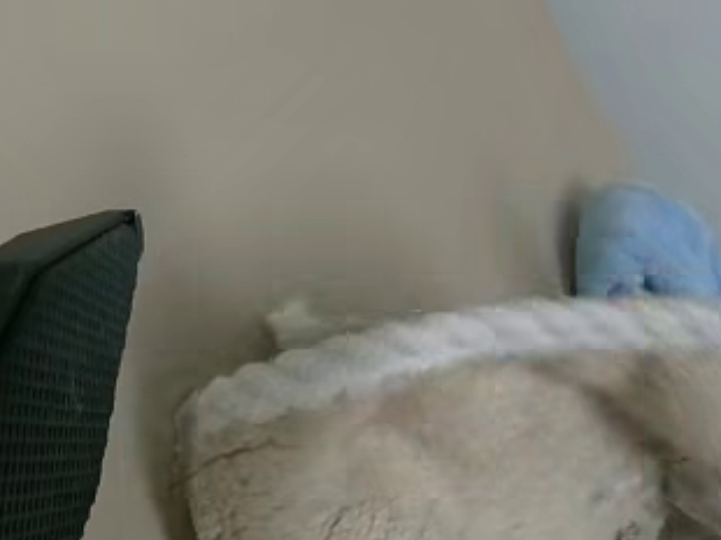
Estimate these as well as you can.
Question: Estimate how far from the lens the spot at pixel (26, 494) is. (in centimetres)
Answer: 7.3 centimetres

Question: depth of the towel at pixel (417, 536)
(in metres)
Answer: 0.169 metres

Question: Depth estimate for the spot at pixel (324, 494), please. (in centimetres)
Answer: 16.2 centimetres

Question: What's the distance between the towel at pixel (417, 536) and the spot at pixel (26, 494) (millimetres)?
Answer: 107 millimetres

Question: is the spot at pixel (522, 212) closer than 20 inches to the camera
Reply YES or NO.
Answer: YES

